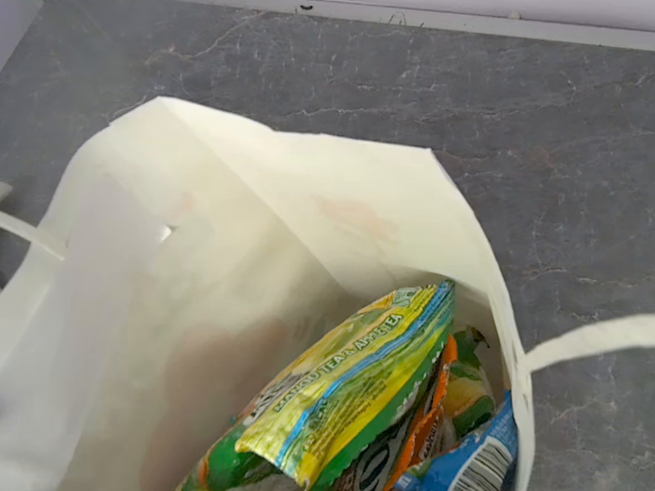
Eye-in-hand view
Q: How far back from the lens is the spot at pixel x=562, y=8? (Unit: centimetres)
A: Roughly 48.3 centimetres from the viewpoint.
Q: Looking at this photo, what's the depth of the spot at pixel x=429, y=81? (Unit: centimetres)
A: It's 51.0 centimetres away.
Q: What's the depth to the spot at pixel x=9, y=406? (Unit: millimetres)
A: Looks like 214 millimetres.
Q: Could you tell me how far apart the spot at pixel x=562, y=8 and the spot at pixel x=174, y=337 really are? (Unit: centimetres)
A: 42.9 centimetres or so.
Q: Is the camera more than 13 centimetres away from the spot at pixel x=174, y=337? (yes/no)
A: Yes
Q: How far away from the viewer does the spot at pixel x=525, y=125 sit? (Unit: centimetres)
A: Around 45.7 centimetres.
